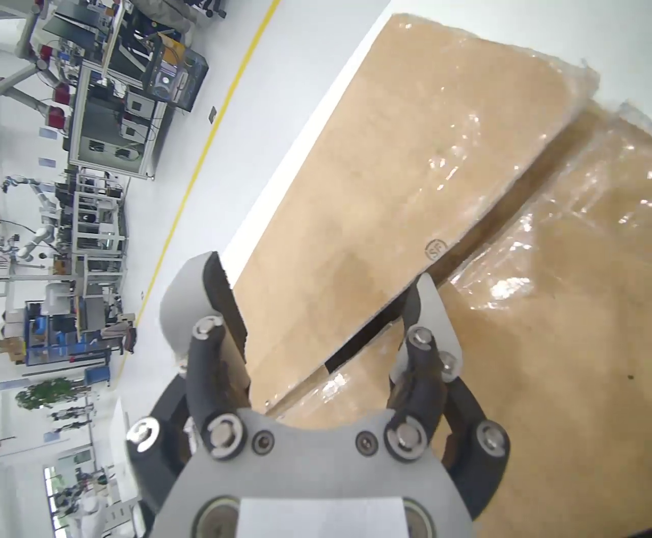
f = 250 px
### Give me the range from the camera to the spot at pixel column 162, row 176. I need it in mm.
2854 mm

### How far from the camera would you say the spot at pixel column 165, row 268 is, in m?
2.703 m

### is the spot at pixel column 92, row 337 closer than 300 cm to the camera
No

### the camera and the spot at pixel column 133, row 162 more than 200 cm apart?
Yes

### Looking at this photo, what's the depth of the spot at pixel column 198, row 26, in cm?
230.3 cm

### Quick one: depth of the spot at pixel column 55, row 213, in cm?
367.9 cm

